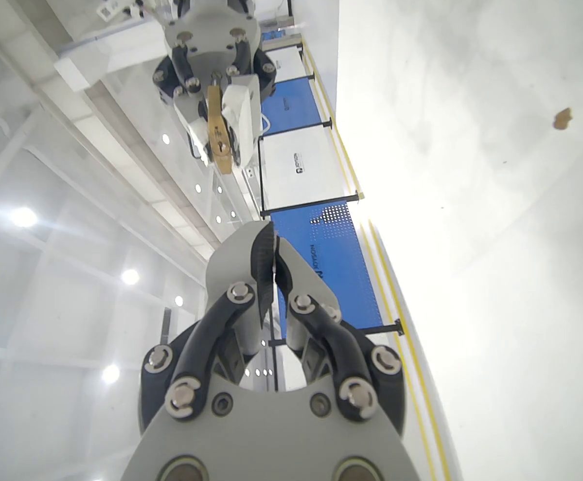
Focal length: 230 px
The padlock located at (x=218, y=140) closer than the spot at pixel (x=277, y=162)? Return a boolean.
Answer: true
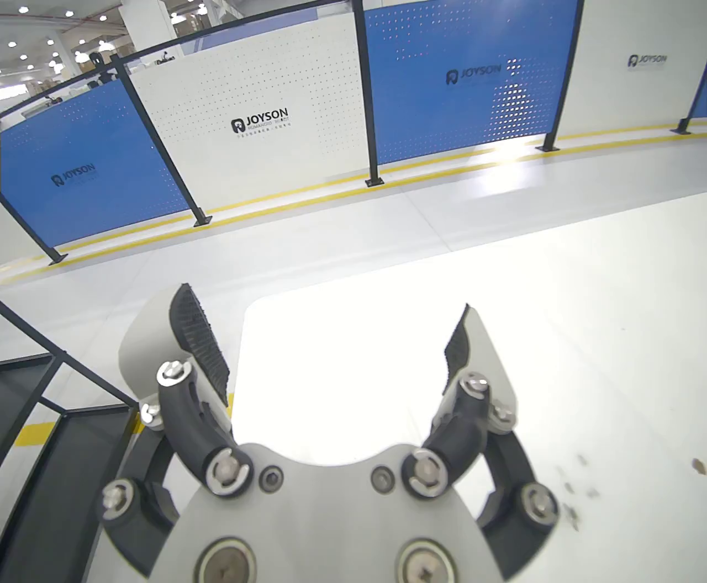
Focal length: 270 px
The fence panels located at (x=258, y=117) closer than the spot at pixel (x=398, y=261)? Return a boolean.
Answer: false
